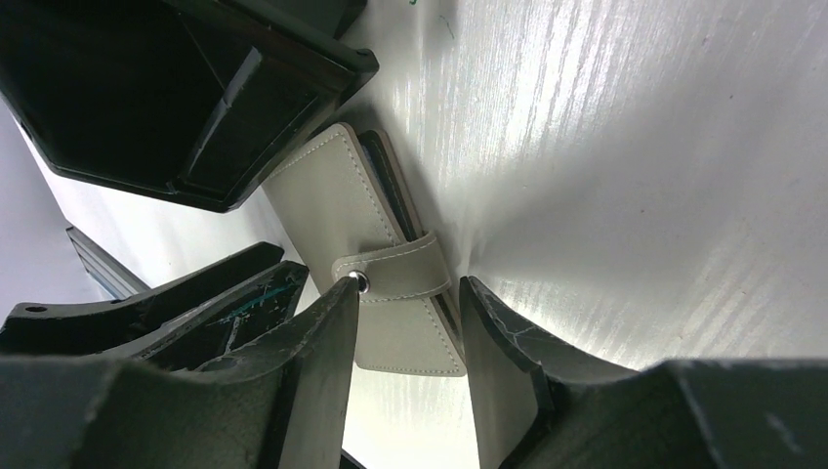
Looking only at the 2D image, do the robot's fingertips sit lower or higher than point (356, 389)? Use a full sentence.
The robot's fingertips are higher in the 2D image.
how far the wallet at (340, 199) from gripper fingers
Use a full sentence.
The Euclidean distance from the gripper fingertips to the wallet at (340, 199) is 0.043 metres.
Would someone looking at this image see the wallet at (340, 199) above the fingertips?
Yes.
